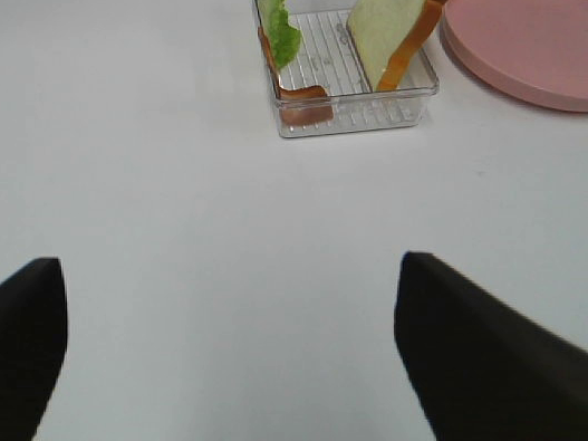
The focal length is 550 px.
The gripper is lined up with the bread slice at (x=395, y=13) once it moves 0.147 meters right and 0.012 meters up.
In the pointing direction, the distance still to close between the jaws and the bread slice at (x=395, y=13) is 0.375 meters.
